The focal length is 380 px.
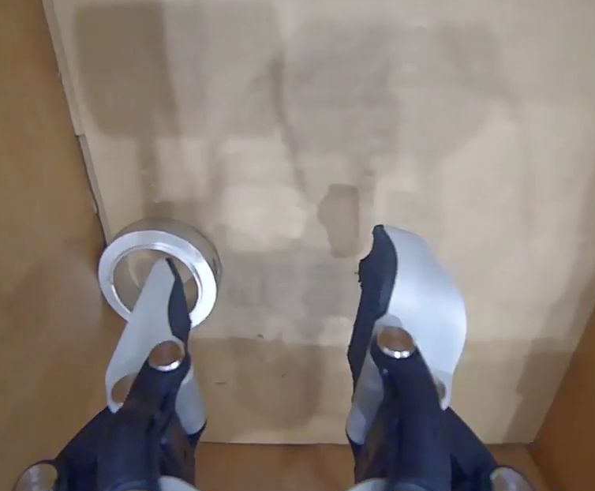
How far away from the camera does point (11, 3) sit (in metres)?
0.10

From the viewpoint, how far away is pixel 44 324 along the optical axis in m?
0.12

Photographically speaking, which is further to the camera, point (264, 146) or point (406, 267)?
point (264, 146)

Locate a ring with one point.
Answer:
(112, 268)

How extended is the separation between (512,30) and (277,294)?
13.0 centimetres

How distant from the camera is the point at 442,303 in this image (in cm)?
9.8

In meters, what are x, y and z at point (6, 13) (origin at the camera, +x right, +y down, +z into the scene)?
(-0.084, -0.067, 0.103)

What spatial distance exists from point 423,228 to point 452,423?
89 millimetres

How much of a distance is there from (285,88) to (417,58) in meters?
0.04

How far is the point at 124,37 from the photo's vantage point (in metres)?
0.12

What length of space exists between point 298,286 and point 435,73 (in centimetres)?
9.7

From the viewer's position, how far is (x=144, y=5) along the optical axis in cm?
11.9

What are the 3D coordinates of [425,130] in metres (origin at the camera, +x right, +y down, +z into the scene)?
(0.044, -0.041, 0.137)

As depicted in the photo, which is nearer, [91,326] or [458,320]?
[458,320]

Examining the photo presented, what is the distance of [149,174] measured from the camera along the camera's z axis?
144mm

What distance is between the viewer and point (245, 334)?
0.582 feet

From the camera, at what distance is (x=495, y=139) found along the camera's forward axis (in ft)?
0.46

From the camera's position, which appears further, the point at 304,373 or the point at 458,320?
the point at 304,373
